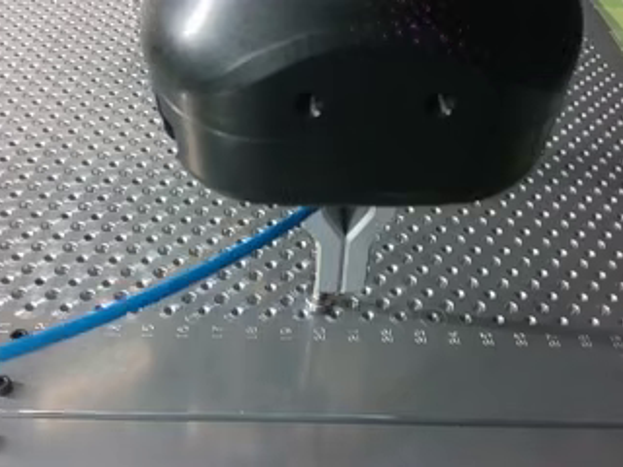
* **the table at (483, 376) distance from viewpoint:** 333 mm.
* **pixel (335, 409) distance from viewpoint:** 310 mm.
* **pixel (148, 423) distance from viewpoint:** 296 mm.
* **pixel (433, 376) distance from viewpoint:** 330 mm.
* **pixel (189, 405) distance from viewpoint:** 305 mm.
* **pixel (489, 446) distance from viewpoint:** 302 mm.
